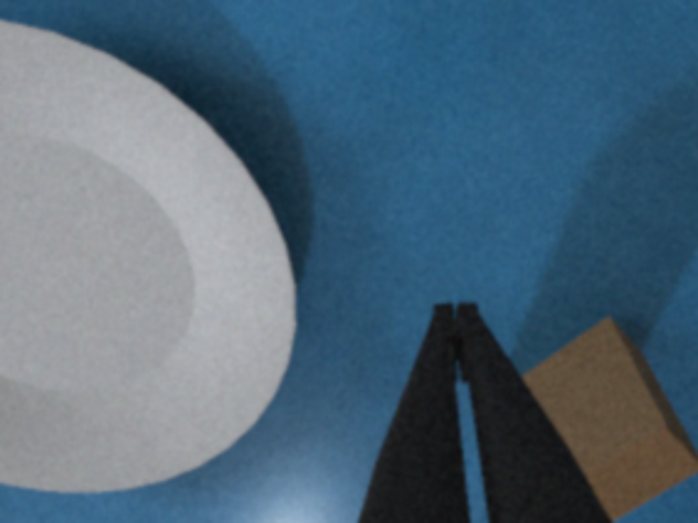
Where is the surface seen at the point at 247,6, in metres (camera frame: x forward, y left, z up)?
(0.259, 0.040, 0.103)

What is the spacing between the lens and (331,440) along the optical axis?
1.193ft

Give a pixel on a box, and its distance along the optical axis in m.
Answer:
[615, 418], 0.267 m

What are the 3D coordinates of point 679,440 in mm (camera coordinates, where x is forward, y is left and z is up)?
(247, -130, -70)

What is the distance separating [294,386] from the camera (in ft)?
1.142

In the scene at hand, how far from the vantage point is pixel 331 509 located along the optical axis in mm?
388

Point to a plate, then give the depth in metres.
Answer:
(13, 255), 0.319 metres

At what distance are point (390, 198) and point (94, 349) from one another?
0.554 ft

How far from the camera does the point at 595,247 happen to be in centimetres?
29.6

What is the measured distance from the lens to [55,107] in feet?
0.907

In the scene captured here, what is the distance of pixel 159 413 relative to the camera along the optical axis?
0.349 metres

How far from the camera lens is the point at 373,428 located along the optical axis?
0.358 meters

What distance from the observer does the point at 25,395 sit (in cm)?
35.6
